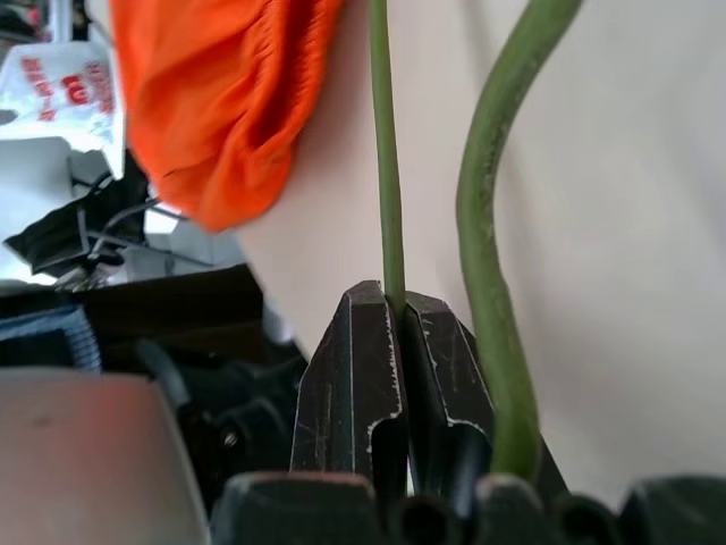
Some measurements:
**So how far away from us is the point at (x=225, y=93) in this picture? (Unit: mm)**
Close to 174mm.

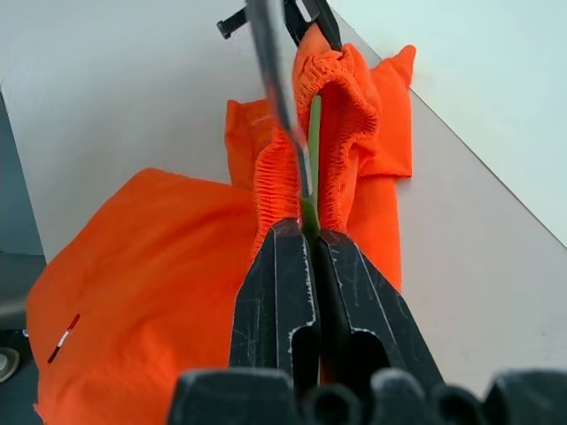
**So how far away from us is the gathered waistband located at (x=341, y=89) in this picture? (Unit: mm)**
Close to 122mm.

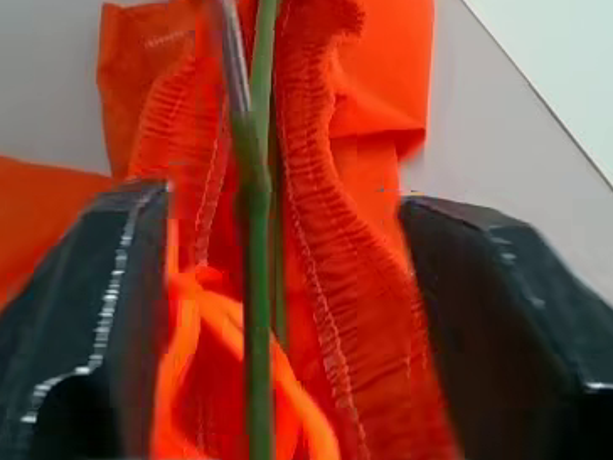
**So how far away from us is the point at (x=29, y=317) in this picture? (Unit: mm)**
Close to 63mm.

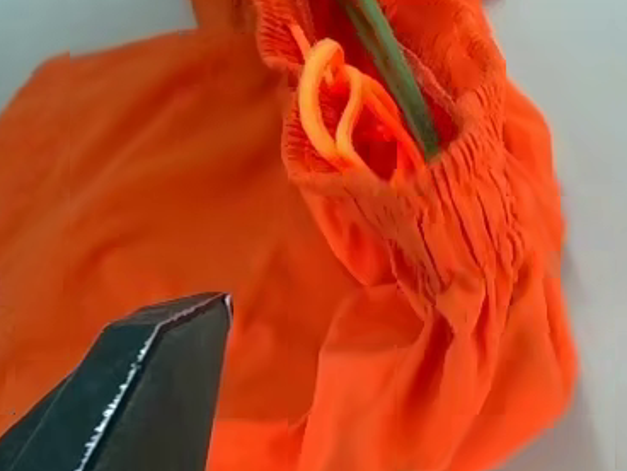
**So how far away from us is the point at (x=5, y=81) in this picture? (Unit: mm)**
Close to 401mm.

